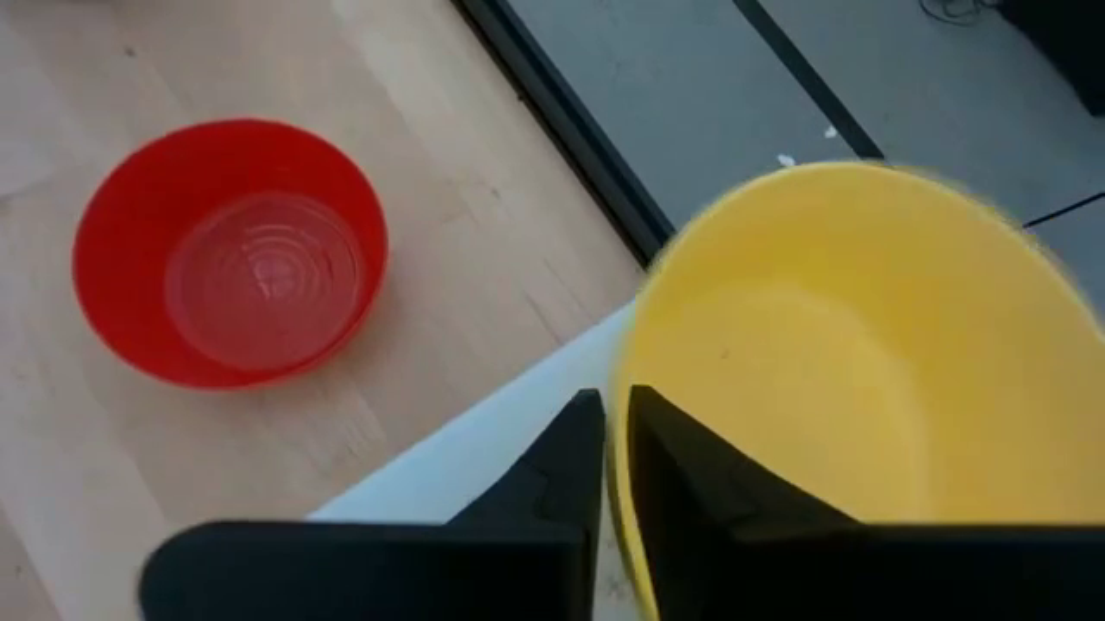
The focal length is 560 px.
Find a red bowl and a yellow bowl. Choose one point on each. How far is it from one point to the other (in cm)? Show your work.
Red bowl: at (232, 244), depth ≈ 26.9 cm
Yellow bowl: at (865, 330), depth ≈ 14.6 cm
Difference across the image ≈ 24.1 cm
Depth difference = 26.9 − 14.6 = 12.3 cm
Total distance = √(difference across the image² + depth difference²) = √(24.1² + 12.3²) = 27.1 cm
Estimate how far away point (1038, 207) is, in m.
1.510
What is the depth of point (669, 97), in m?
1.382
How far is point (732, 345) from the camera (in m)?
0.139
